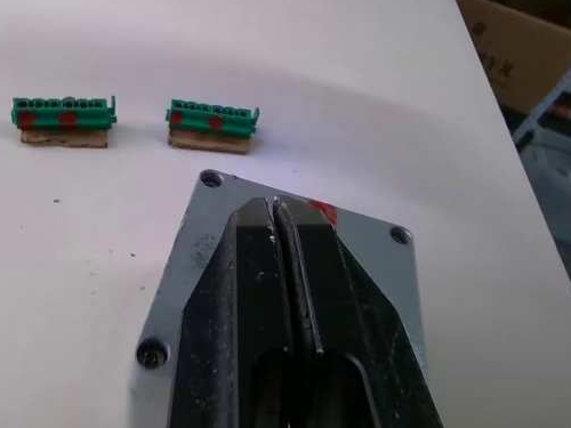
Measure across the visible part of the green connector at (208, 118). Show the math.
Actual size: about 4.8 cm
Edges: (167, 114), (256, 124)
Size in the image = sqrt((256 - 167)^2 + (124 - 114)^2) = 90 px
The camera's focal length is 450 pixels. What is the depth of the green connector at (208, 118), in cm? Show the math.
Depth = focal length * actual size / size in the image = 450 * 4.8 / 90 = 24.0 cm
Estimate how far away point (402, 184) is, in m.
0.260
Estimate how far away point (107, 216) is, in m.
0.203
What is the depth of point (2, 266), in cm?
17.5
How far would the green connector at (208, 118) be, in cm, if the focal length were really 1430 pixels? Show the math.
Depth = focal length * actual size / size in the image = 1430 * 4.8 / 90 = 76.3 cm
